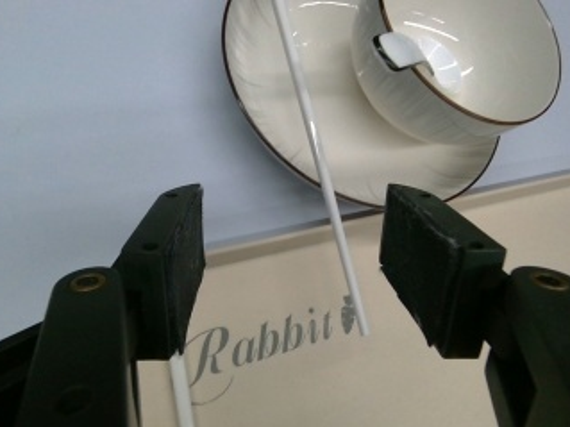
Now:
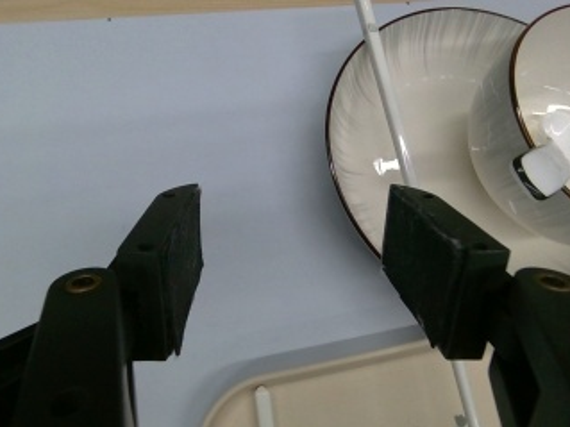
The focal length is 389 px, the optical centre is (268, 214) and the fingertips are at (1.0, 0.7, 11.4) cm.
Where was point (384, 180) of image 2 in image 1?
[281, 92]
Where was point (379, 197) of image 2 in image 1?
[279, 108]
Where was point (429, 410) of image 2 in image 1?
[321, 292]
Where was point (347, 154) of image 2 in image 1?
[245, 65]
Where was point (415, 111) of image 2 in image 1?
[304, 33]
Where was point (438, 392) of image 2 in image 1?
[329, 275]
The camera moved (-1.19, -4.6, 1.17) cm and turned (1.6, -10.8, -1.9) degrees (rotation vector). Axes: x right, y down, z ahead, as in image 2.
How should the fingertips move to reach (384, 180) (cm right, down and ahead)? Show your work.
Same point in image 1: (281, 92)
Lens distortion: small
Without the rotation = (281, 92) rotated by (-1.6, 10.8, 1.9) degrees = (359, 103)
Shift in y = 103 − 180 = -77 px
Pixels from centre = 103 − 214 = -111 px
Depth = (focal length × move down − pixels from centre × move ahead) / shift = (389 × (-4.6) − (-111) × 1.17) / (-77) = (-1789.4 − (-129.87)) / (-77) = -1659.53 / (-77) = 21.6 cm
Right of the camera = (x − centre x) × depth / focal length = (384 − 268) × 21.6 / 389 = 6.4 cm
Down from the camera = (y − centre y) × depth / focal length = (180 − 214) × 21.6 / 389 = -1.9 cm
Offset = (right, down, depth) − fingertips = (6.4, -1.9, 21.6) − (1.0, 0.7, 11.4) = (5.4, -2.6, 10.2) cm
Would the fingertips close on that exact spot? no
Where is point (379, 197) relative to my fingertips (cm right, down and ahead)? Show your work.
Same point in image 1: (279, 108)
Lens distortion: small
Without the rotation = (279, 108) rotated by (-1.6, 10.8, 1.9) degrees = (357, 119)
Shift in y = 119 − 197 = -78 px
Pixels from centre = 119 − 214 = -95 px
Depth = (focal length × move down − pixels from centre × move ahead) / shift = (389 × (-4.6) − (-95) × 1.17) / (-78) = (-1789.4 − (-111.15)) / (-78) = -1678.25 / (-78) = 21.5 cm
Right of the camera = (x − centre x) × depth / focal length = (379 − 268) × 21.5 / 389 = 6.1 cm
Down from the camera = (y − centre y) × depth / focal length = (197 − 214) × 21.5 / 389 = -0.9 cm
Offset = (right, down, depth) − fingertips = (6.1, -0.9, 21.5) − (1.0, 0.7, 11.4) = (5.1, -1.6, 10.1) cm
Would the fingertips close on that exact spot? no
